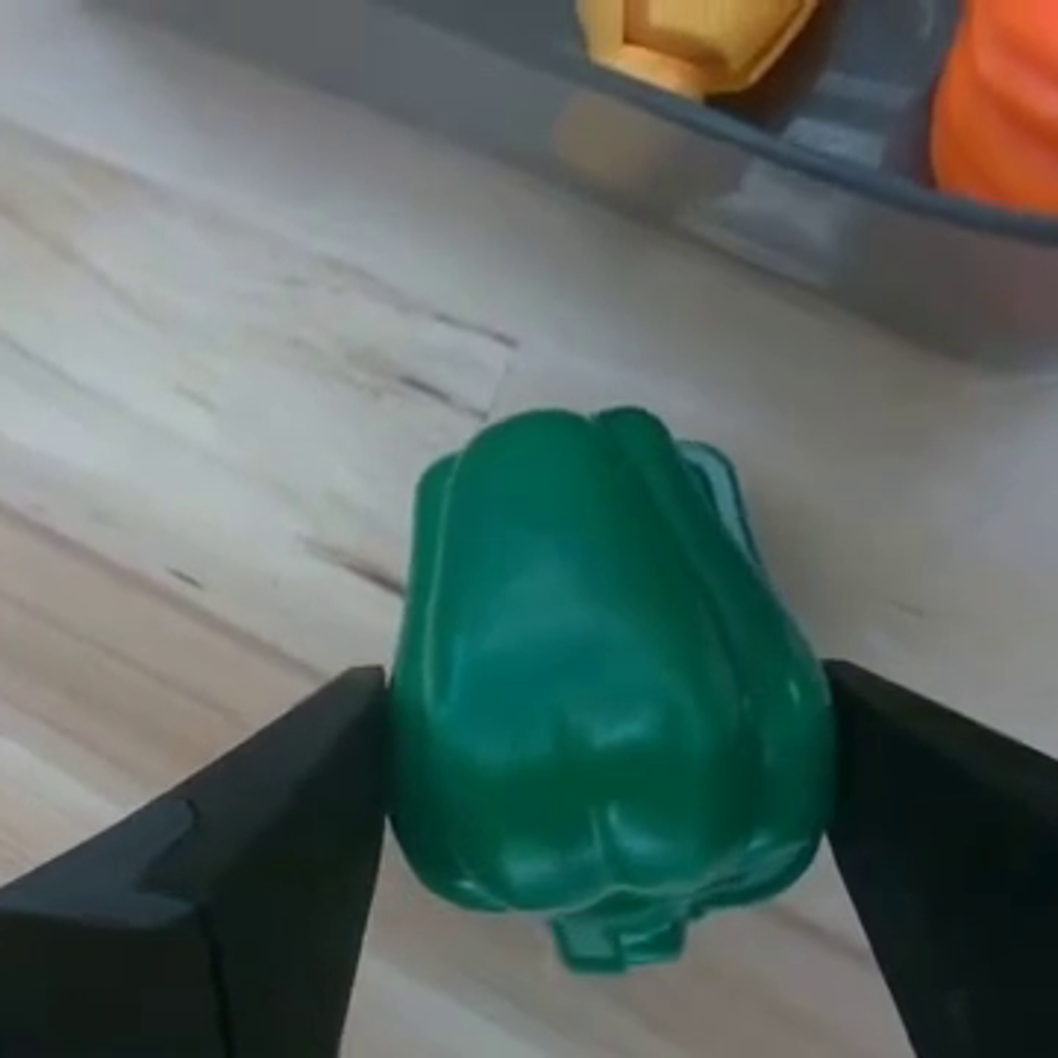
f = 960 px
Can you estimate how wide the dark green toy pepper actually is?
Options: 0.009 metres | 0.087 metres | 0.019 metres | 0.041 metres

0.041 metres

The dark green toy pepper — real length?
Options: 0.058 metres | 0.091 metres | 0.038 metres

0.058 metres

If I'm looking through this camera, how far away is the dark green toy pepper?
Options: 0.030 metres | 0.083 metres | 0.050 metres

0.083 metres

